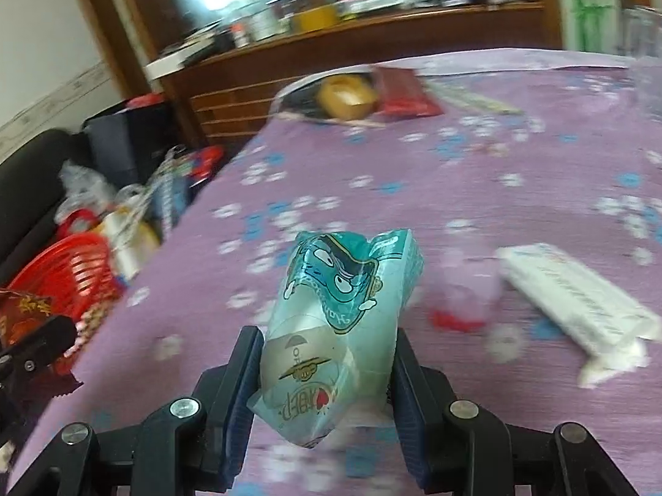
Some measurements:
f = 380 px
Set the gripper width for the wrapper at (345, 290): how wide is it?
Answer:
3.6cm
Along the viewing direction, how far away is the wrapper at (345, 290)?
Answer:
11.1cm
